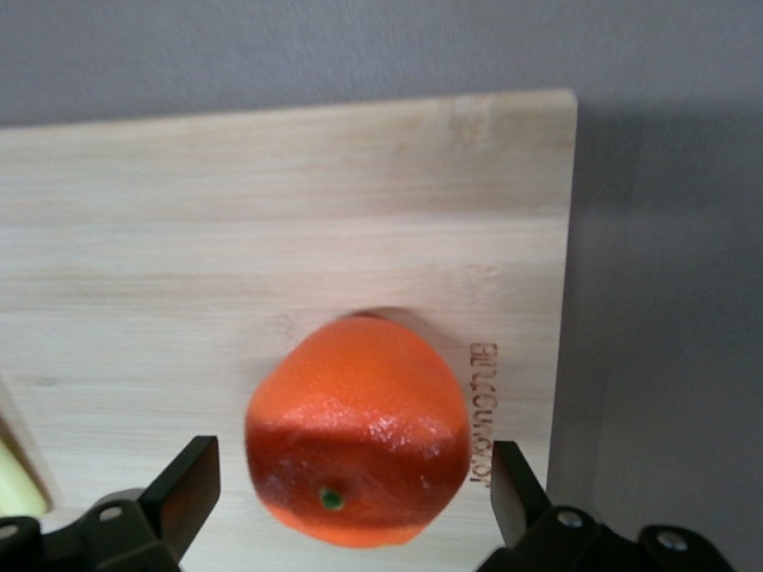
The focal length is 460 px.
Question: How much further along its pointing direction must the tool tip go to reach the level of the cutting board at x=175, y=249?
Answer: 1.8cm

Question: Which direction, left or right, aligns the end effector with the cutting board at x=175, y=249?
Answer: left

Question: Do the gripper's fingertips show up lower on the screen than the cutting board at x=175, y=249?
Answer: yes

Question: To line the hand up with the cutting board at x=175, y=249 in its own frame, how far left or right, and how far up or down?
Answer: 7.0cm to the left and 7.7cm up

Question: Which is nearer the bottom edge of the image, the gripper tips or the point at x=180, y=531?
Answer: the point at x=180, y=531

